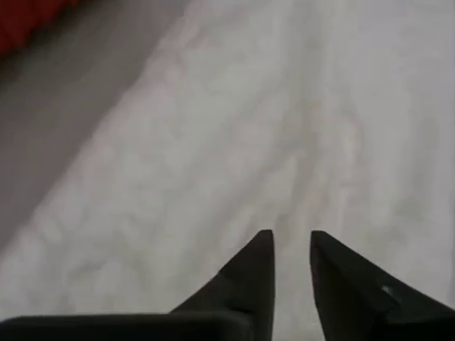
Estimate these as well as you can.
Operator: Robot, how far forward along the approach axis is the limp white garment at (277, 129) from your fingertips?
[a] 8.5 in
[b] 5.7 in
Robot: [b] 5.7 in
